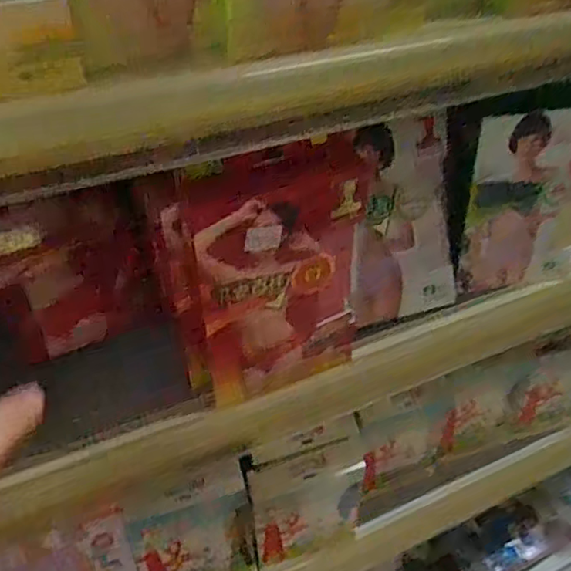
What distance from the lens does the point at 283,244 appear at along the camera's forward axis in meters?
0.37

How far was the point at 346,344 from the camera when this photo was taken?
46.8 cm

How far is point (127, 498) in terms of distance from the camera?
0.56 metres

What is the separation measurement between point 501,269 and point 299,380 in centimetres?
20.7

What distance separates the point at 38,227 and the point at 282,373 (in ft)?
0.72

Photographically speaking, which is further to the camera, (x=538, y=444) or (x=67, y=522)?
(x=538, y=444)

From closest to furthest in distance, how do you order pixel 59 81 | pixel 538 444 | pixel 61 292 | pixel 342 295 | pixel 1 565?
1. pixel 59 81
2. pixel 342 295
3. pixel 61 292
4. pixel 1 565
5. pixel 538 444

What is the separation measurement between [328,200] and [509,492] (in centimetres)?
76.5

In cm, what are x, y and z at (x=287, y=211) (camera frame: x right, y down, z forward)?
(0.1, -4.5, 36.0)

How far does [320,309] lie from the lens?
423mm

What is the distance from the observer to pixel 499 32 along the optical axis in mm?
340

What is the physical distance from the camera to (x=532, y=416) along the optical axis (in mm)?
754

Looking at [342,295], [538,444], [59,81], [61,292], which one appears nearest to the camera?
[59,81]

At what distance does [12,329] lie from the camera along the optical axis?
1.563ft

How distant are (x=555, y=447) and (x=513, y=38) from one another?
26.23 inches

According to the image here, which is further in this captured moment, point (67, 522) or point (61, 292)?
point (67, 522)

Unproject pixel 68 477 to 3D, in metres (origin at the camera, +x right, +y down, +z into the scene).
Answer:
(-0.189, 0.167, 0.527)

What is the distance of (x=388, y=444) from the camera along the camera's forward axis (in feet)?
2.13

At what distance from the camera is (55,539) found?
546 mm

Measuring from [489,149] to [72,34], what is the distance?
320 mm

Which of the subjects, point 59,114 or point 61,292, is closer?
point 59,114

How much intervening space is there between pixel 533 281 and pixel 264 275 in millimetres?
291

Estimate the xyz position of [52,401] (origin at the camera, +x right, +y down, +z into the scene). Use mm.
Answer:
(-187, 94, 489)
